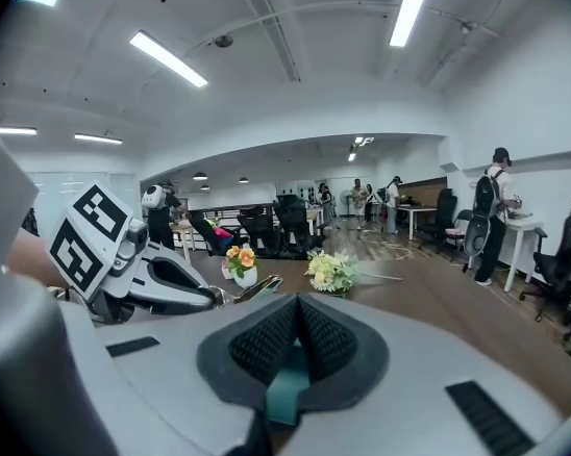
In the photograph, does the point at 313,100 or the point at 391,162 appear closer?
the point at 313,100

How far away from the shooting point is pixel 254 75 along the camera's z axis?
230.8cm

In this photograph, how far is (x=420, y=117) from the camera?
68.16 inches

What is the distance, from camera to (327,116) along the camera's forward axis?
228.3cm

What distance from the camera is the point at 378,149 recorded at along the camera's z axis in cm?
422.4

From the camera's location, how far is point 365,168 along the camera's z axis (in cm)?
452.8

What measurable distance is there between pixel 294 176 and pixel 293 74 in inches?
108.74

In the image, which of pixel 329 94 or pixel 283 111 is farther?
pixel 283 111

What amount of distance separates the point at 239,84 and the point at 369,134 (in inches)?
111.32

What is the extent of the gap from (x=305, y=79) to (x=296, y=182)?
9.177ft

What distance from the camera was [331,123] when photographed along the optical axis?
2.29 metres

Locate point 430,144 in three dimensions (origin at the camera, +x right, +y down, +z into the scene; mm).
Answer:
(3091, -1778, 2274)

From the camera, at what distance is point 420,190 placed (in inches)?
123.65

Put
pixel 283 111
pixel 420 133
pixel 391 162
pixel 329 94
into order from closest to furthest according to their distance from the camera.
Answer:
pixel 420 133
pixel 329 94
pixel 283 111
pixel 391 162

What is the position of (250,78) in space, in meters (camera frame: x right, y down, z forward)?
(-0.784, -2.996, 2.392)

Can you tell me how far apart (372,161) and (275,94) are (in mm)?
3656

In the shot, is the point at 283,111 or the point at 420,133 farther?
the point at 283,111

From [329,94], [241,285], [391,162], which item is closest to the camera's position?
[241,285]

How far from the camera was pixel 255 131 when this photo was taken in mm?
2751

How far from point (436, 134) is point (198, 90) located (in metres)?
4.89

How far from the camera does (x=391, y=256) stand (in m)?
2.29

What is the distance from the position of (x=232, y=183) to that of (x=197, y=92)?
111.19 inches

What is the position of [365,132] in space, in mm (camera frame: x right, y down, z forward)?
(1306, -1586, 2142)
